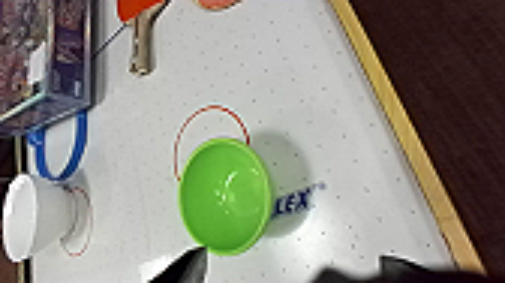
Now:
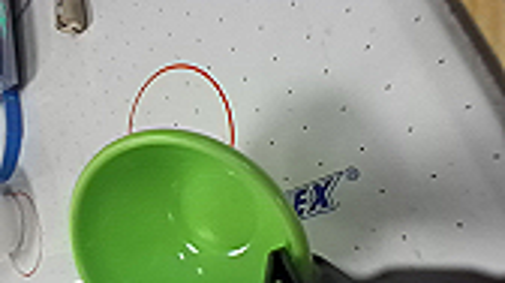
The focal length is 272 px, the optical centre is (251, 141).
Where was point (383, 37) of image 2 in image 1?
[343, 106]
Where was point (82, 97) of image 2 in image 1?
[141, 121]
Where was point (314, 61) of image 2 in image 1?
[304, 115]
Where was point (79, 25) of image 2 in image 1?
[146, 70]
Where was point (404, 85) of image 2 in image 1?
[353, 135]
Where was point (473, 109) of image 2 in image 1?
[388, 154]
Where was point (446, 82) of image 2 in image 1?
[375, 136]
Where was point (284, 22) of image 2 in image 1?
[287, 88]
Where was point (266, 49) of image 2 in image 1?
[275, 104]
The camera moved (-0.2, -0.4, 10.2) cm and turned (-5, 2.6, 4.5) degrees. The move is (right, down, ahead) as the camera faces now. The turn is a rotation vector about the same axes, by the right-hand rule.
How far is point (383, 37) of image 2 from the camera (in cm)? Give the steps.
Match in image 1: (343, 106)
Lens distortion: small
Corrected for the turn = (343, 106) rotated by (5, -2.6, -4.5) degrees = (327, 76)
Disparity in x = 327 - 383 = -56 px
Pixels from centre = 327 - 251 = 76 px
Depth = (focal length · move right - pixels from centre · move ahead) / disparity = (272 · (-0.2) - 76 · 10.2) / (-56) = (-54.4 - 775.2) / (-56) = -829.6 / (-56) = 14.8 cm
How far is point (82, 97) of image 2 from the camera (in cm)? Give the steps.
Match in image 1: (141, 121)
Lens distortion: small
Corrected for the turn = (141, 121) rotated by (5, -2.6, -4.5) degrees = (123, 106)
Disparity in x = 123 - 82 = 41 px
Pixels from centre = 123 - 251 = -128 px
Depth = (focal length · move right - pixels from centre · move ahead) / disparity = (272 · (-0.2) - (-128) · 10.2) / 41 = (-54.4 - (-1305.6)) / 41 = 1251.2 / 41 = 30.5 cm
